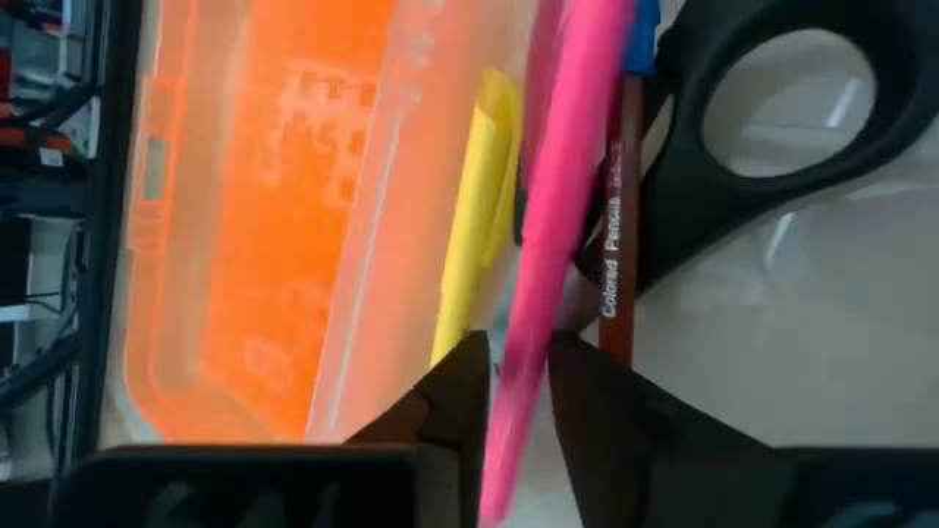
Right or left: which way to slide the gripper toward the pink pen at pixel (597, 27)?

Right.

